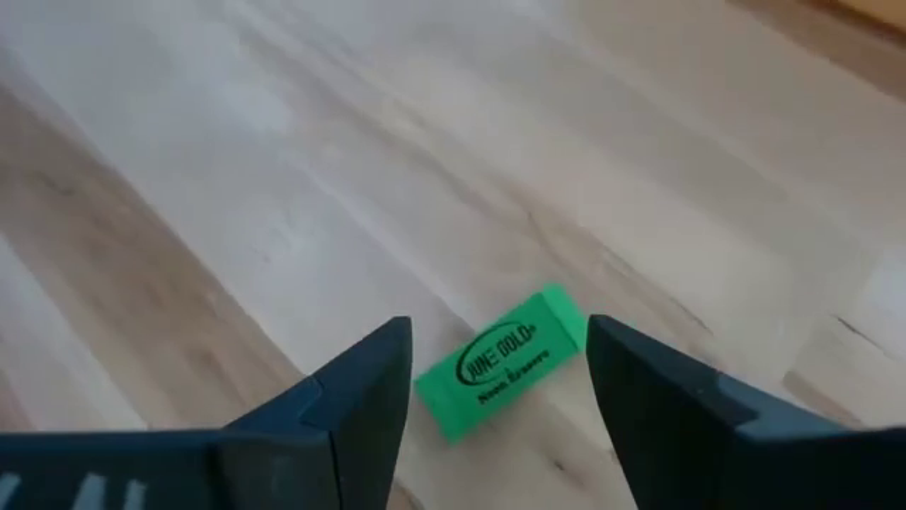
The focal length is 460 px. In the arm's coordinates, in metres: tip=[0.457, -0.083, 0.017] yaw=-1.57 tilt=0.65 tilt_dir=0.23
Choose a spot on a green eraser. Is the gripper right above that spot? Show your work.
Green eraser: at (483, 376)
Where the gripper would land: (511, 340)
Gap right in the image ≈ -0.008 m
Gap up in the image ≈ -0.009 m
Image right, in the arm's axes = (cos(yaw), sin(yaw)) = (cos(-1.57), sin(-1.57)) = (0.001, -1.000)
Image up, in the arm's axes = (-sin(yaw), cos(yaw)) = (1.000, 0.001)
Move = gap right * image right + gap up * image up = -0.008 * (0.001, -1.000) + (-0.009) * (1.000, 0.001) = (-0.009, 0.008) m
New position = tip + move = (0.457, -0.083) + (-0.009, 0.008) = (0.448, -0.075) m
Length of the move = sqrt((-0.009)^2 + 0.008^2) = 0.012 m
Lined up (within 0.02 m)? 0.012 < 0.02, so yes
